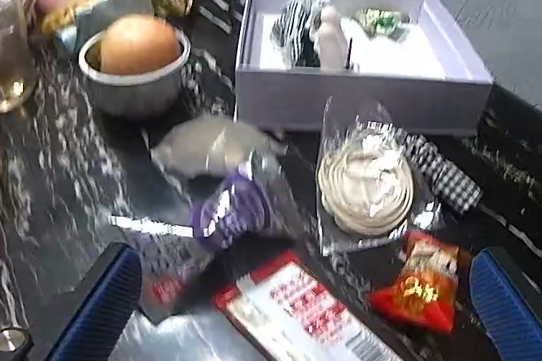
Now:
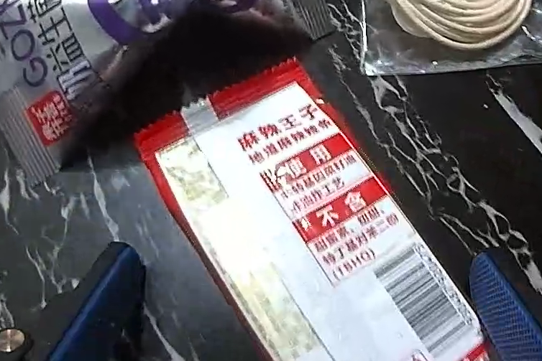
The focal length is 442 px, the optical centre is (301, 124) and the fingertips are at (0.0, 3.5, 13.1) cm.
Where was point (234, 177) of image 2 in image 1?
[270, 311]
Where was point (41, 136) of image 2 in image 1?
[160, 300]
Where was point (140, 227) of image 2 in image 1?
[223, 341]
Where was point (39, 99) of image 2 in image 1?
[161, 281]
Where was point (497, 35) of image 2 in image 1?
[393, 223]
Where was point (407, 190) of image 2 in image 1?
[355, 307]
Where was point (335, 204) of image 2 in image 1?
[321, 317]
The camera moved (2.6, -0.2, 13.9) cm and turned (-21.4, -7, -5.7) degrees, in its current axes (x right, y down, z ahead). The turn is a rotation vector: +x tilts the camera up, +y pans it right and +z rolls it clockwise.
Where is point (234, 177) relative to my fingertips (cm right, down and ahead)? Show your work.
Match in image 1: (270, 311)
Lens distortion: large, but it has little effect on this depth
With the camera's turn undone = (270, 311) rotated by (21.4, 7, 5.7) degrees = (316, 135)
Parallax in x = 316 - 234 = 82 px
Pixels from centre = 316 - 301 = 15 px
Depth = (focal length * move right - pixels from centre * move ahead) / parallax = (442 * 2.6 - 15 * 13.9) / 82 = (1149.2 - 208.5) / 82 = 940.7 / 82 = 11.5 cm
Right of the camera = (x - centre x) * depth / focal length = (234 - 301) * 11.5 / 442 = -1.7 cm
Down from the camera = (y - centre y) * depth / focal length = (177 - 124) * 11.5 / 442 = 1.4 cm
From the fingertips = (right, down, depth) - fingertips = (-1.7, 1.4, 11.5) - (0.0, 3.5, 13.1) = (-1.7, -2.1, -1.6) cm
Is that point where the fingertips would close? no
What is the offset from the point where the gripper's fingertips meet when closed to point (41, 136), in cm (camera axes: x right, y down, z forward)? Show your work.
Match in image 1: (160, 300)
Lens distortion: large, but it has little effect on this depth
With the camera's turn undone = (160, 300) rotated by (21.4, 7, 5.7) degrees = (218, 113)
Parallax in x = 218 - 41 = 177 px
Pixels from centre = 218 - 301 = -83 px
Depth = (focal length * move right - pixels from centre * move ahead) / parallax = (442 * 2.6 - (-83) * 13.9) / 177 = (1149.2 - (-1153.7)) / 177 = 2302.9 / 177 = 13.0 cm
Right of the camera ~ -8.7 cm
Down from the camera ~ 0.4 cm
From the fingertips = (right, down, depth) - fingertips = (-8.7, 0.4, 13.0) - (0.0, 3.5, 13.1) = (-8.7, -3.1, -0.1) cm
Is that point where the fingertips would close? no
